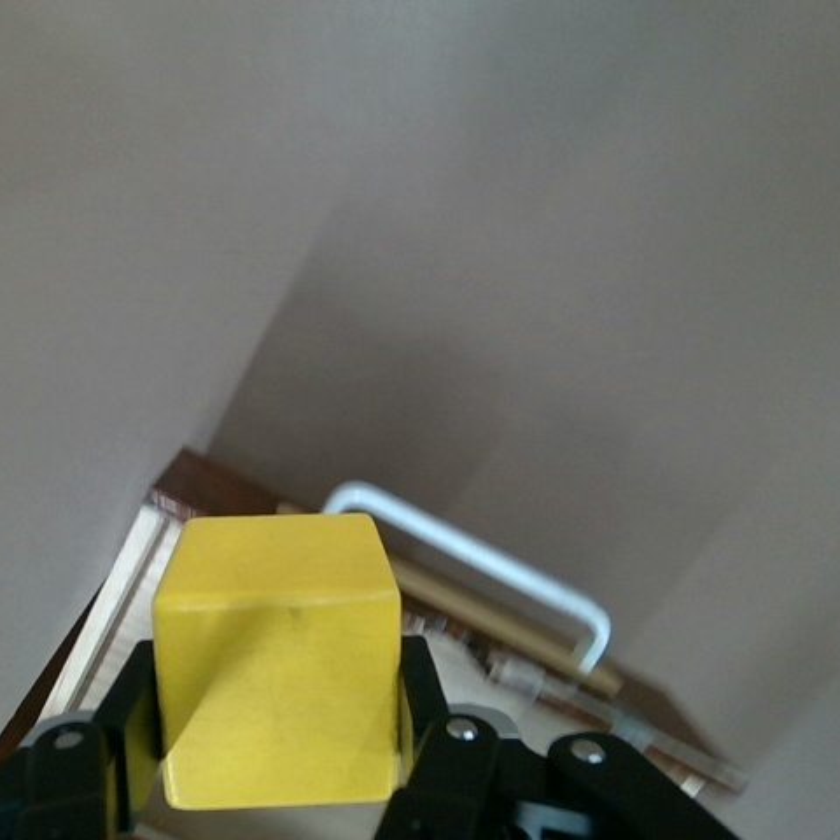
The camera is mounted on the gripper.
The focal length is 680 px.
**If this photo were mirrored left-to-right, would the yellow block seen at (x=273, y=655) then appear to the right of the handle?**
yes

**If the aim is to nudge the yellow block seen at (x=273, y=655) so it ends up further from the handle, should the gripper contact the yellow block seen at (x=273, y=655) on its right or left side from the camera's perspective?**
right

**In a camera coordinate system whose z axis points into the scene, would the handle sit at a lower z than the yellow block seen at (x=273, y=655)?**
no

